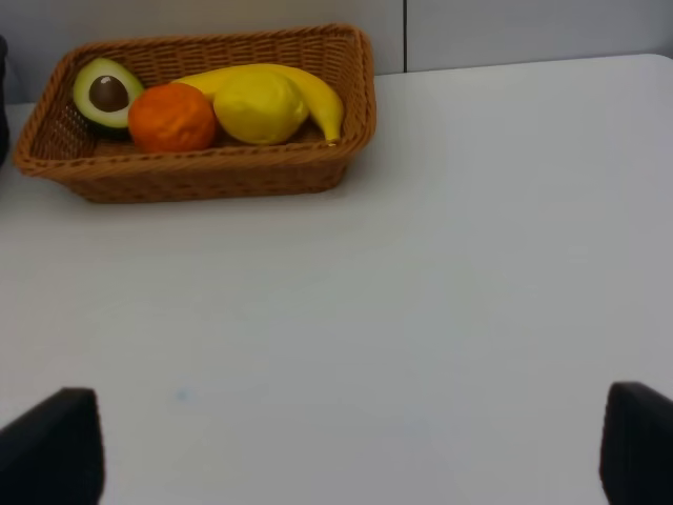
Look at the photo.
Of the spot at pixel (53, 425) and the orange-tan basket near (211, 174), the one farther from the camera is the orange-tan basket near (211, 174).
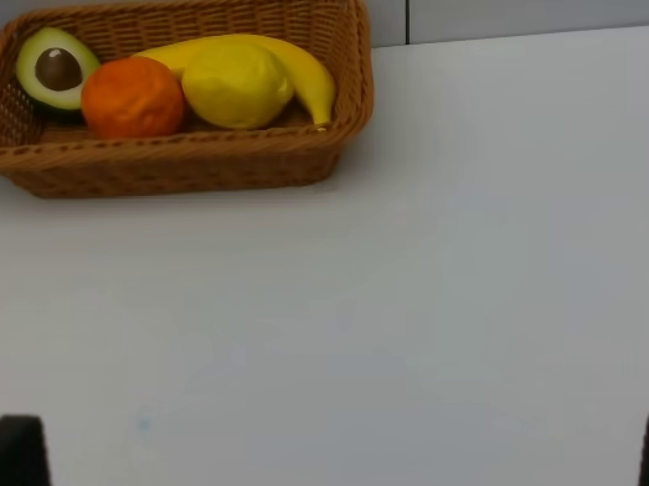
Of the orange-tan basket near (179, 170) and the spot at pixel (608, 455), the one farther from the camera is the orange-tan basket near (179, 170).
